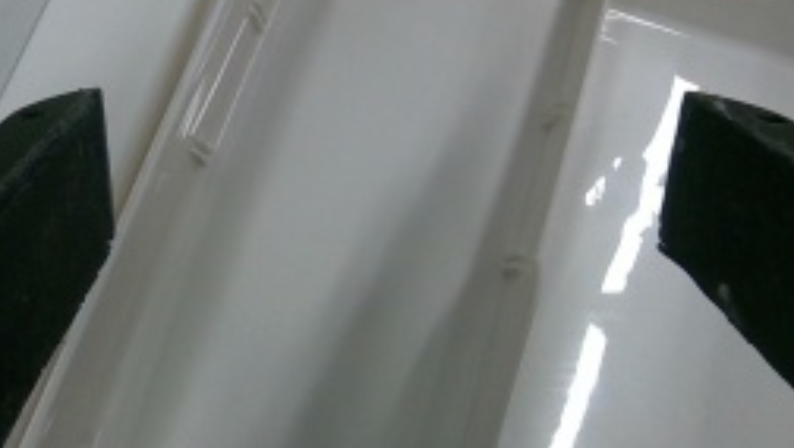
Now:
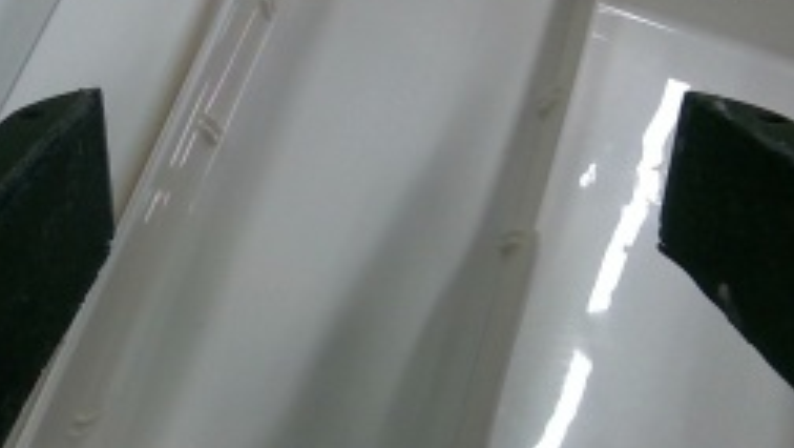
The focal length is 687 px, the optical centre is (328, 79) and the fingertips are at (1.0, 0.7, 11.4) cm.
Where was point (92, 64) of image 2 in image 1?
[76, 82]
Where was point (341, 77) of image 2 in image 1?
[337, 88]
